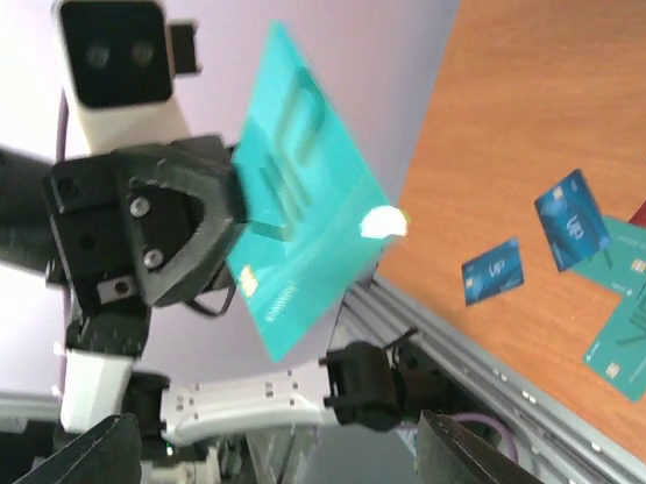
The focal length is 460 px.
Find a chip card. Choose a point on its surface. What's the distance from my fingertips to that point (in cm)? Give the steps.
Where the fingertips would meet: pixel (277, 438), depth ≈ 9.5 cm
Chip card: pixel (491, 273), depth ≈ 50.6 cm
Ahead = object depth - fingertip depth = 50.6 - 9.5 = 41.1 cm
Right of the fingertips ≈ 24.0 cm
Down from the fingertips ≈ -3.6 cm
Total distance = sqrt(ahead^2 + right^2 + down^2) = sqrt(41.1^2 + 24.0^2 + (-3.6)^2) = 47.7 cm
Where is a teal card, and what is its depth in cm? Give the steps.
Pixel: (620, 267)
Edge pixels: (603, 285), (633, 225)
Apparent size = sqrt((633 - 603)^2 + (285 - 225)^2) = 67 px
True size ≈ 5.3 cm
Distance from the camera = focal length * true size / apparent size = 460 * 5.3 / 67 = 36.4 cm
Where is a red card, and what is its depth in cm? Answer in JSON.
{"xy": [641, 218], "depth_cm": 36.1}
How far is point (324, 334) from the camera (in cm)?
85.9
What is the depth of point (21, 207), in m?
0.24
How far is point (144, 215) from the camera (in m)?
0.18
